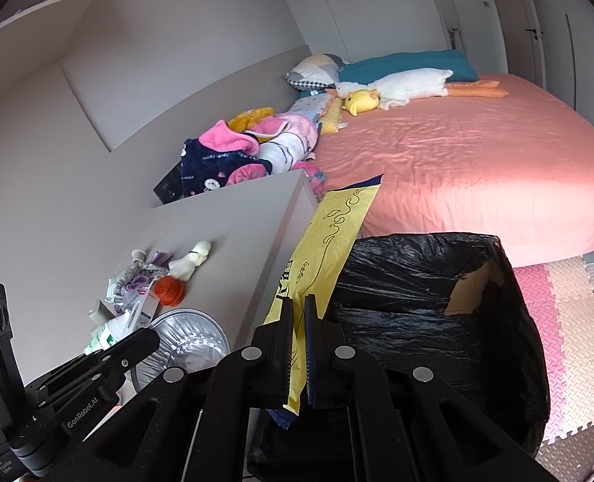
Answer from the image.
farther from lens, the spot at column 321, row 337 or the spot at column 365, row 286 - The spot at column 365, row 286
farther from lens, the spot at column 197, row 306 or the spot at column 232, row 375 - The spot at column 197, row 306
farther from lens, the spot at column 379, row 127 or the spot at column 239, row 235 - The spot at column 379, row 127
